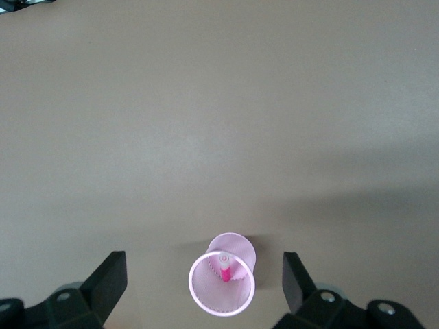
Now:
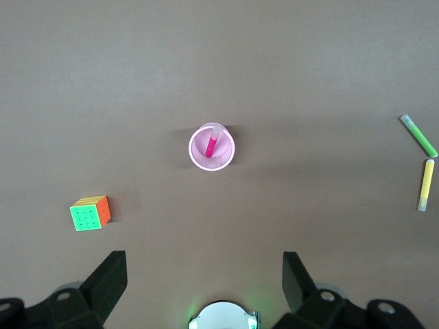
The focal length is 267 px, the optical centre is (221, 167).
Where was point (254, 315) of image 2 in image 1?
out of view
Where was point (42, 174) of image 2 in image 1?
[33, 297]
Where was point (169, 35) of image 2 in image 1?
[169, 129]
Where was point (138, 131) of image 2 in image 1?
[138, 246]
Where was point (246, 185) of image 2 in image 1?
hidden
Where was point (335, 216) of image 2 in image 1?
out of view
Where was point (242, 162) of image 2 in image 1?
[275, 285]
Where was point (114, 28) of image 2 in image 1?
[109, 128]
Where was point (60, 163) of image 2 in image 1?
[52, 284]
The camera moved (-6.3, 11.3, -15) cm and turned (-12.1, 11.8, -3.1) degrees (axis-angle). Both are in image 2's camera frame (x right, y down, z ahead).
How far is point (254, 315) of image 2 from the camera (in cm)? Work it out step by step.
Match in image 1: out of view, so can't triangulate
Estimated depth ≈ 74.0 cm
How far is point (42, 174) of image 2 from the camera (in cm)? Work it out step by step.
Match in image 1: (33, 297)
Lens distortion: small
Without the rotation = (33, 297) rotated by (12.1, -11.8, 3.1) degrees = (-50, 237)
Disparity in x = -50 - 42 = -92 px
Pixels from centre = -50 - 221 = -271 px
Depth = (focal length · move right - pixels from centre · move ahead) / disparity = (267 · (-6.3) - (-271) · (-15)) / (-92) = (-1682.1 - 4065) / (-92) = -5747.1 / (-92) = 62.5 cm
